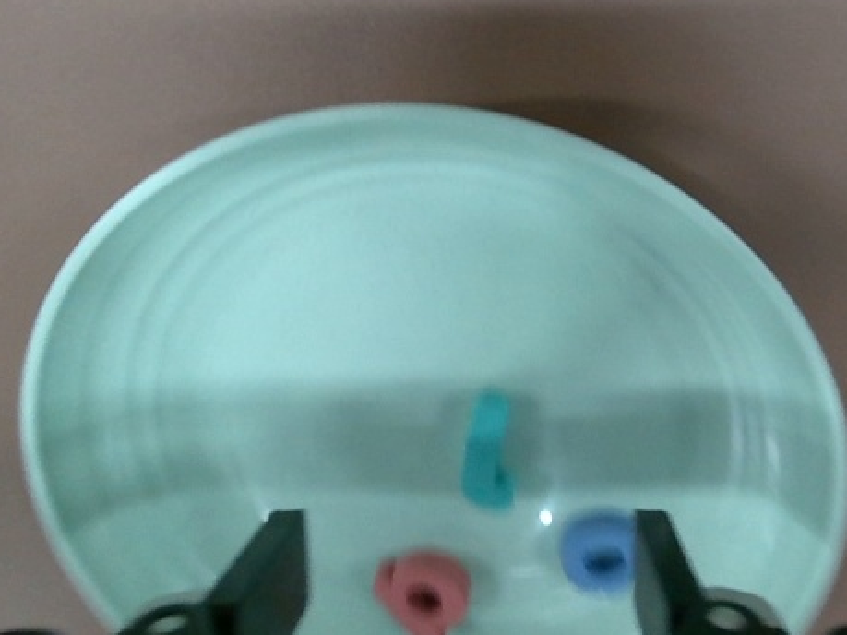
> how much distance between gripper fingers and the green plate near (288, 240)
8.2 cm.
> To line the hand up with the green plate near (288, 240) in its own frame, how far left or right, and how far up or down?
4.4 cm to the left, 6.8 cm up.
